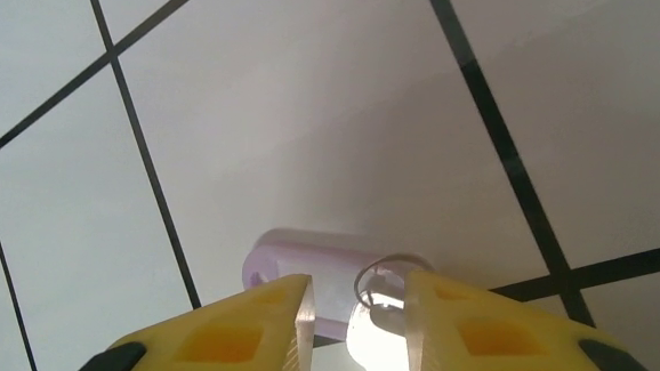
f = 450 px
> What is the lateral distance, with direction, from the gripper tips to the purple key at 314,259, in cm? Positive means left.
1
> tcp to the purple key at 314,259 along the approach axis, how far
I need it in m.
0.02
